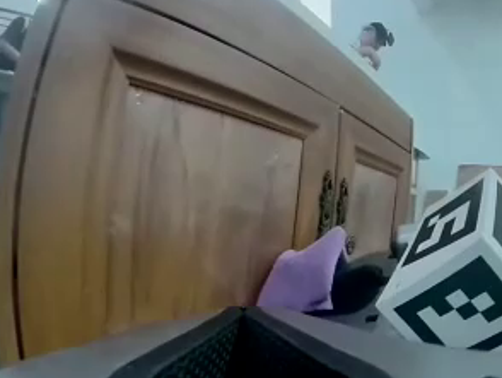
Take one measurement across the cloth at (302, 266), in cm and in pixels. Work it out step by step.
Physical size ≈ 4.9 cm
Opposite edges: (277, 261), (334, 274)
Size in pixels = √((334 - 277)² + (274 - 261)²) = 58 px
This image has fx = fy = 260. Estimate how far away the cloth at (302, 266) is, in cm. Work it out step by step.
Distance = focal length · physical size / size in pixels = 260 · 4.9 / 58 = 22.0 cm
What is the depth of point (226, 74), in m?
0.187
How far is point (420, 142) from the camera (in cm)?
206.1
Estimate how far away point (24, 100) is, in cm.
11.0
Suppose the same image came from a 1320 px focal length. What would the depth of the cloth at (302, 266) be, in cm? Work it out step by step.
Distance = focal length · physical size / size in pixels = 1320 · 4.9 / 58 = 111.5 cm
